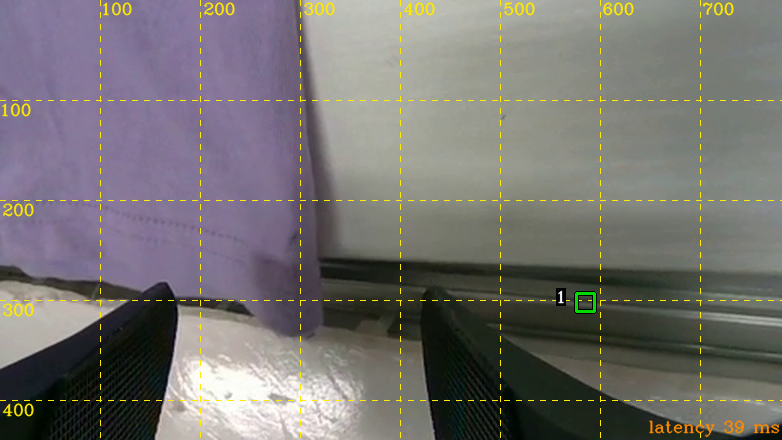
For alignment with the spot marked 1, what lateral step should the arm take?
Right 6.6 cm.
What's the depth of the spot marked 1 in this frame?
Approximately 14.6 cm.
